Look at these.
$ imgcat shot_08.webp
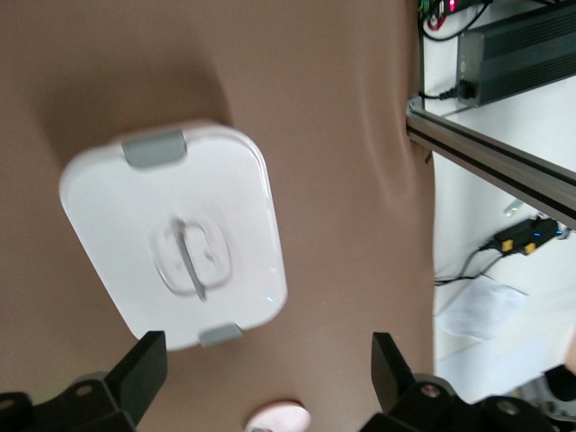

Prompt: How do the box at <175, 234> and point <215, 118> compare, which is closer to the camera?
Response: The box at <175, 234>.

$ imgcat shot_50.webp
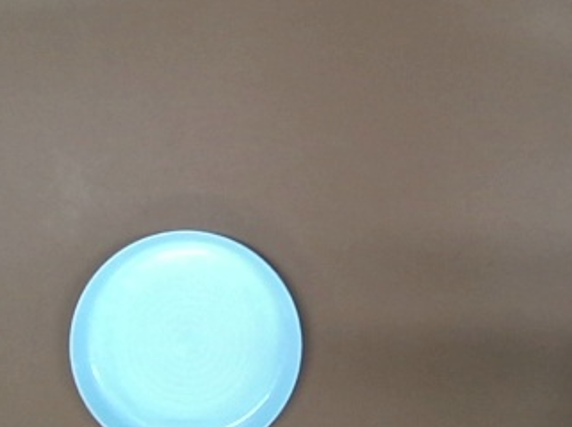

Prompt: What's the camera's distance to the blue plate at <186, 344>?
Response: About 0.567 m.

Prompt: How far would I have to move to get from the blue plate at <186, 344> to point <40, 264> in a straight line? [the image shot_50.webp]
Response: About 0.138 m.

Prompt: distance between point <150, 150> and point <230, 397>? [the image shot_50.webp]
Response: About 0.215 m.

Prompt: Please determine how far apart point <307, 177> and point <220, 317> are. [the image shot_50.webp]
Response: About 0.137 m.

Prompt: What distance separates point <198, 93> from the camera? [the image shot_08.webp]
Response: About 0.508 m.

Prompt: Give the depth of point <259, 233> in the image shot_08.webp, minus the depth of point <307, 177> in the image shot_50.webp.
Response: -0.103 m.

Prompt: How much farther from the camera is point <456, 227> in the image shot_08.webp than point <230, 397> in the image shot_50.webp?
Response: 0.239 m.

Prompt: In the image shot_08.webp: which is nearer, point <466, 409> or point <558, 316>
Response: Point <466, 409>.

